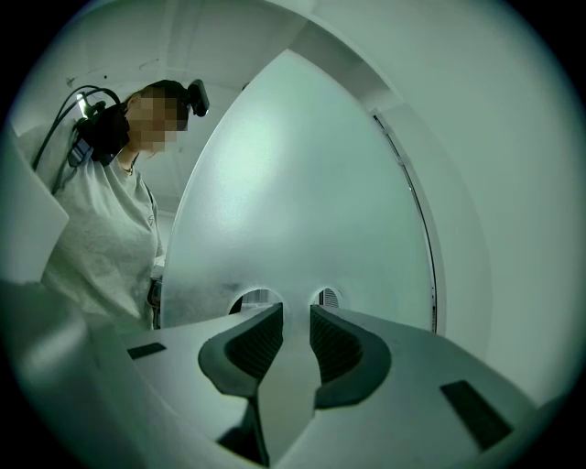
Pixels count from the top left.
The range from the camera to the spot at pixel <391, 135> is sixty-six centimetres.
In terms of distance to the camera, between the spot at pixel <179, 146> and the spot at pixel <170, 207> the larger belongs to the spot at pixel <170, 207>.
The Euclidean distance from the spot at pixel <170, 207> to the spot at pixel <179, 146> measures two hundred ninety-one centimetres.
